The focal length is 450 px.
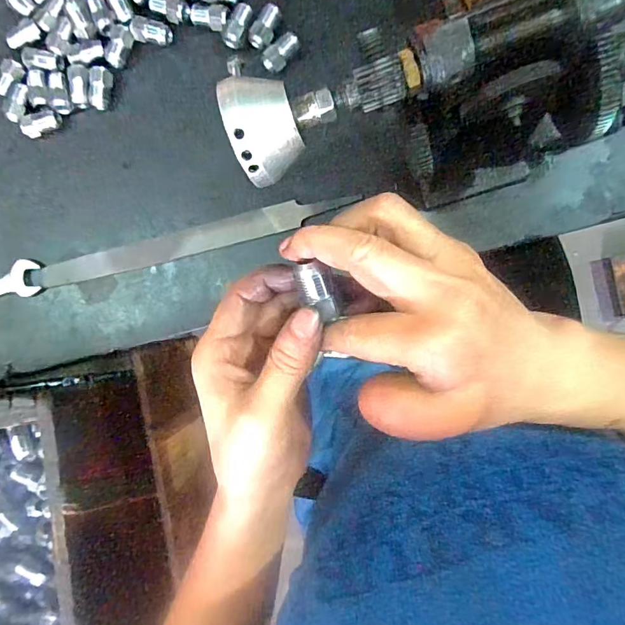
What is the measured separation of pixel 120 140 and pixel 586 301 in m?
0.90

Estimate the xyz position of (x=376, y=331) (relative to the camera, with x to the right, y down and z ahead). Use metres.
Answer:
(0.027, 0.008, 0.191)

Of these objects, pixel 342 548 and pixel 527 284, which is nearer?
pixel 342 548

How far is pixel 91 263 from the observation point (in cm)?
42.2

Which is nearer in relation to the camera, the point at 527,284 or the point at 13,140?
the point at 13,140

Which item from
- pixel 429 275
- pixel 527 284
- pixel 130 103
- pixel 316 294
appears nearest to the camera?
pixel 429 275

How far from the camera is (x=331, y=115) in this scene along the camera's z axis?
22.1cm

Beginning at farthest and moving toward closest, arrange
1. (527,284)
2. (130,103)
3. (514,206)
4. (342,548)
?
(527,284)
(130,103)
(514,206)
(342,548)

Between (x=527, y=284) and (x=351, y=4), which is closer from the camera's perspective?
(x=351, y=4)

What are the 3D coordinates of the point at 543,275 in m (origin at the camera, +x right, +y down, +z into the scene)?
(0.253, -0.041, 0.494)

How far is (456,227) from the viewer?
372mm

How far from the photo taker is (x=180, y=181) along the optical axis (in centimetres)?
40.6

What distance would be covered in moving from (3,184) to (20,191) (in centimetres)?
2.2

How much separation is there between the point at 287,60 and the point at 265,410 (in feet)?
1.00

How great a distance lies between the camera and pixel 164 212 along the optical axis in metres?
0.41

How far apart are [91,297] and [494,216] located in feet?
1.21

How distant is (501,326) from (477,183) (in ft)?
0.70

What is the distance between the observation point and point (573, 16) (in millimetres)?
200

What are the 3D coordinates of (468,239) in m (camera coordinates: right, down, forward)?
(0.129, -0.061, 0.373)

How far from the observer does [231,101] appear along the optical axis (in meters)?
0.21

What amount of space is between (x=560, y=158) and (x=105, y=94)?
15.39 inches

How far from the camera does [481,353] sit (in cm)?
17.8

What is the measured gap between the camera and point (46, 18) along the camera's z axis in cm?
40.4
